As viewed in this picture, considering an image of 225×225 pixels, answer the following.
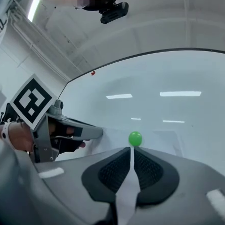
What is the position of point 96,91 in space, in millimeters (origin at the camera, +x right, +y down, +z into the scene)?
(-69, -85, 318)

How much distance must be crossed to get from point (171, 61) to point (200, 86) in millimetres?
132

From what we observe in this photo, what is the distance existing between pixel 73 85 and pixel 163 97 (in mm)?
599

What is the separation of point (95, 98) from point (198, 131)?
31.9cm

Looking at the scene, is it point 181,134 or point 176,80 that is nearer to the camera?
point 181,134

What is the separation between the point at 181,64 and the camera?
146 mm

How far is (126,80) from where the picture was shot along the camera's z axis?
0.246 m

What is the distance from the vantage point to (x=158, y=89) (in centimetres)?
16.5

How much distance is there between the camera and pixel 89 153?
8.15 inches

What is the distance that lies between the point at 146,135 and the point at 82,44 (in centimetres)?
301.6

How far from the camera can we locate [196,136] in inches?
3.28

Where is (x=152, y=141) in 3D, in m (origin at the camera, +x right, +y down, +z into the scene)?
(0.075, 0.058, 0.131)

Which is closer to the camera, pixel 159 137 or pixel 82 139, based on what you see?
pixel 159 137

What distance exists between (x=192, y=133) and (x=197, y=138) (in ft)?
0.043

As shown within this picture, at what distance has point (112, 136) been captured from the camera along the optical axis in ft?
0.613

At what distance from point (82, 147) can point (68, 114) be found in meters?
0.252

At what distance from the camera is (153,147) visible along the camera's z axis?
0.125 meters

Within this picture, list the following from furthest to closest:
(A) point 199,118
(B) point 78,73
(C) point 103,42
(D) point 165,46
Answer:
(B) point 78,73 → (C) point 103,42 → (D) point 165,46 → (A) point 199,118

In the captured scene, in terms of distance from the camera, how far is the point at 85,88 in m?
0.395

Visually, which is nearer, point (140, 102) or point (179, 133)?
point (179, 133)

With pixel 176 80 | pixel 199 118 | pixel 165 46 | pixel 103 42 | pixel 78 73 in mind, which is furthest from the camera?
pixel 78 73

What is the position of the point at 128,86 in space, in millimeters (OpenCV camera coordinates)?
(47, -83, 229)

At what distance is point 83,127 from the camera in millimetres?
157
